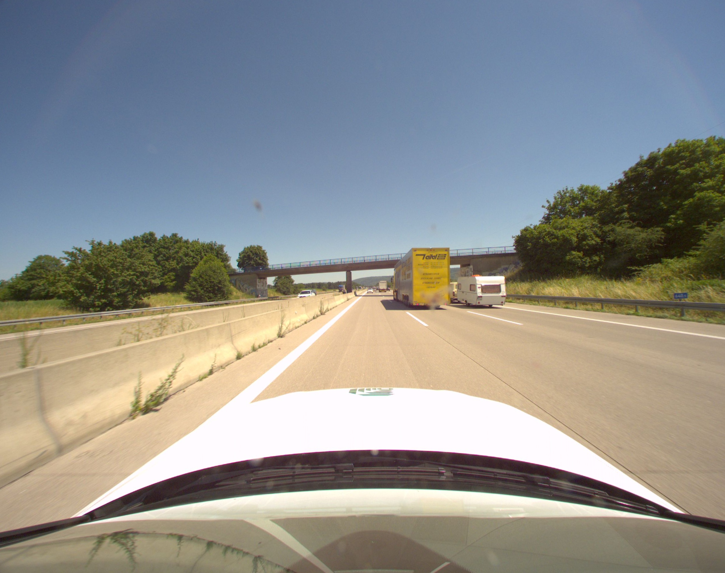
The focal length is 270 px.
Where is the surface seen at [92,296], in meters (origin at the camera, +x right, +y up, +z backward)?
(-27.20, -1.14, -26.82)

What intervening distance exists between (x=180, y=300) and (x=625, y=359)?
47635mm

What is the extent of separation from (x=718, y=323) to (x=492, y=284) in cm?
916

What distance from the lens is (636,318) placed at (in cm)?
1178

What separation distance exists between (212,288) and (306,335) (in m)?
41.5

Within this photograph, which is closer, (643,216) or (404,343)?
(404,343)

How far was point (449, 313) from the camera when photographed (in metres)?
15.4

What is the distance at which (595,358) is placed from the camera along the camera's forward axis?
552 centimetres

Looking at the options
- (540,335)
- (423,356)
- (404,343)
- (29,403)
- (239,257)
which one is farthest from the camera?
(239,257)

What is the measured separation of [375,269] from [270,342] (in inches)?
1846

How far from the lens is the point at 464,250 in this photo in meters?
44.1

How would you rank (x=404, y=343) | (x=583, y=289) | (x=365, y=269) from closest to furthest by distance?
(x=404, y=343) → (x=583, y=289) → (x=365, y=269)

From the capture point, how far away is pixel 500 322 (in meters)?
11.2

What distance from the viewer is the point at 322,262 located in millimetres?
53823

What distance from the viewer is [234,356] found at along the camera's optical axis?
231 inches

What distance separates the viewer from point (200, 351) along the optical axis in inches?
197

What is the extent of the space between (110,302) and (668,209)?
5897 cm

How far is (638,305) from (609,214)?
26.9m

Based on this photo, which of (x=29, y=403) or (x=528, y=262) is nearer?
(x=29, y=403)

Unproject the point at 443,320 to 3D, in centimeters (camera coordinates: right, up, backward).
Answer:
(341, -157, -1214)

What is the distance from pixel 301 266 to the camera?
62.8 metres

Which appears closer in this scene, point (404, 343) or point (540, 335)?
point (404, 343)

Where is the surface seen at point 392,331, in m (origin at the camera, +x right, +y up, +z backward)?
(0.84, -1.60, -9.31)
